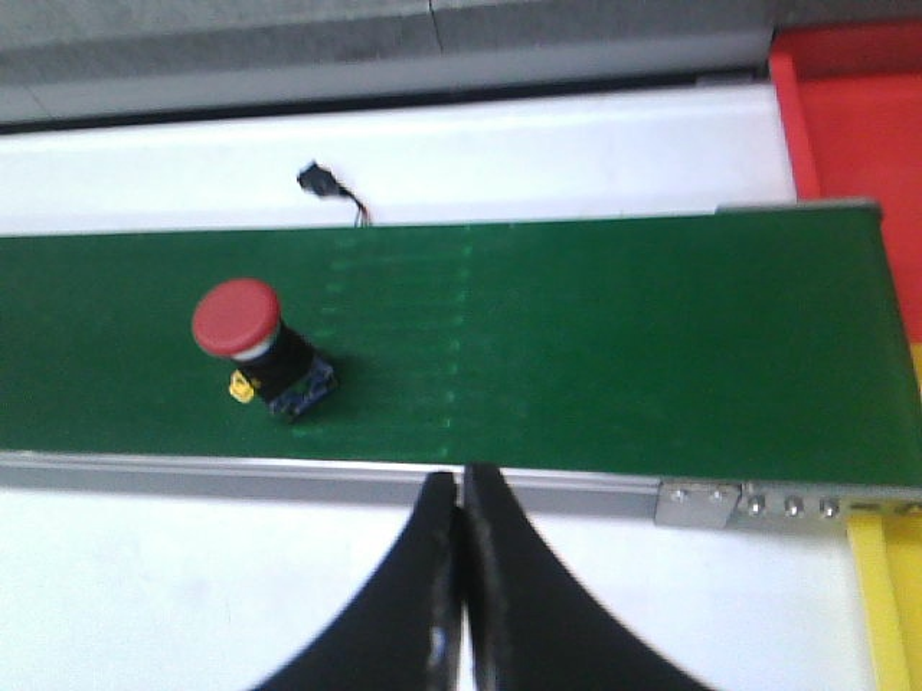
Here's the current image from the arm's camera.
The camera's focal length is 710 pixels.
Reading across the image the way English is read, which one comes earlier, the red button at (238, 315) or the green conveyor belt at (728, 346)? the red button
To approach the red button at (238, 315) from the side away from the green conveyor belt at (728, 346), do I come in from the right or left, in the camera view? left
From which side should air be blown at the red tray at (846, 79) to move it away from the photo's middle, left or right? left
